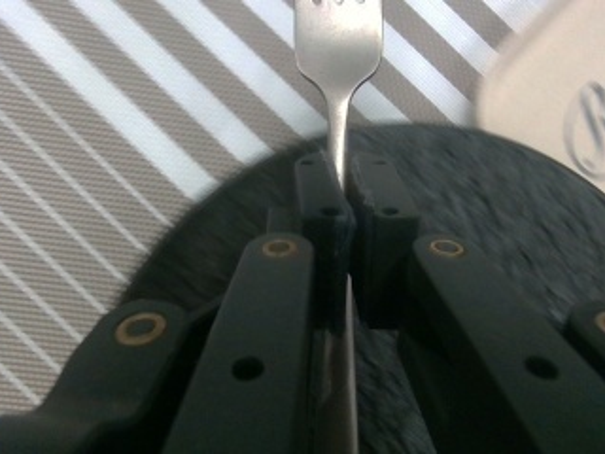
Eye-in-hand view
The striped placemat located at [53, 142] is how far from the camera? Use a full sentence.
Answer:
From where the picture was taken, the striped placemat located at [53, 142] is about 151 millimeters away.
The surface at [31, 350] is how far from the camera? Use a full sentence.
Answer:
From where the picture was taken, the surface at [31, 350] is about 146 millimeters away.
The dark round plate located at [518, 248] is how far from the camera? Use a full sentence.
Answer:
From where the picture was taken, the dark round plate located at [518, 248] is about 138 millimeters away.
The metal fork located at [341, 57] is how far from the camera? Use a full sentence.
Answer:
From where the picture was taken, the metal fork located at [341, 57] is about 109 millimeters away.
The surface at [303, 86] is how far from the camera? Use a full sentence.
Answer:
From where the picture was taken, the surface at [303, 86] is about 155 millimeters away.
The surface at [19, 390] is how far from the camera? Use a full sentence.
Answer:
From where the picture was taken, the surface at [19, 390] is about 144 millimeters away.
